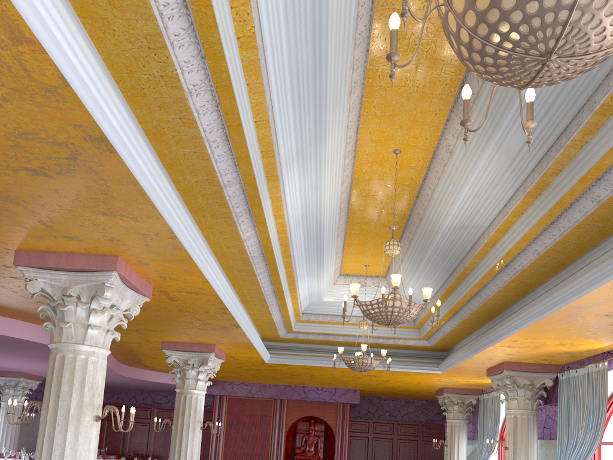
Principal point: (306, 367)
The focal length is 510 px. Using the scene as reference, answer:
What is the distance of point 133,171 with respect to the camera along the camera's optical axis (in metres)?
3.40

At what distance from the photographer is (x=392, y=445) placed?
60.1 ft

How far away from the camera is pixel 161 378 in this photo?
1515cm

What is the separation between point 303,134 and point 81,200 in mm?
2173

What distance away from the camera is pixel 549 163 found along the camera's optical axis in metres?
4.53

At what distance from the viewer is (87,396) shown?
526 centimetres

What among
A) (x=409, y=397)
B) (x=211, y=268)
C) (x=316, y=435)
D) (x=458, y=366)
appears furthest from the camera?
(x=409, y=397)

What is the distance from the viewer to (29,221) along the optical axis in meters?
4.34

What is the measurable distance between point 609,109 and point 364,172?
3.14 m

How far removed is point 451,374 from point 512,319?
4702 millimetres

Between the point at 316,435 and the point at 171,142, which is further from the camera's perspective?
the point at 316,435

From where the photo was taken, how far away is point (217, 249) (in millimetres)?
6286

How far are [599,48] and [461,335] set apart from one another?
876 cm

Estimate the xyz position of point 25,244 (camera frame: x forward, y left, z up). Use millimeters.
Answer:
(4927, 2701, 1184)

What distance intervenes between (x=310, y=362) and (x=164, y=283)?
608 cm

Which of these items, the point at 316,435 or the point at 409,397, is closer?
the point at 316,435

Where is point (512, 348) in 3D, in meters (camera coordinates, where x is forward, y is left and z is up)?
(8.33, -3.35, 0.32)

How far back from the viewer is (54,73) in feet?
8.17

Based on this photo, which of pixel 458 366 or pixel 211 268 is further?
pixel 458 366

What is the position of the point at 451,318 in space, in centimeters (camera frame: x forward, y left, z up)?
(918, -260, 89)

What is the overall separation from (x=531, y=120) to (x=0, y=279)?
616 cm

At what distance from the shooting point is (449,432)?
47.6 ft

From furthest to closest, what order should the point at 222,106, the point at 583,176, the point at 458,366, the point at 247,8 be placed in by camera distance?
the point at 458,366 > the point at 583,176 > the point at 222,106 > the point at 247,8
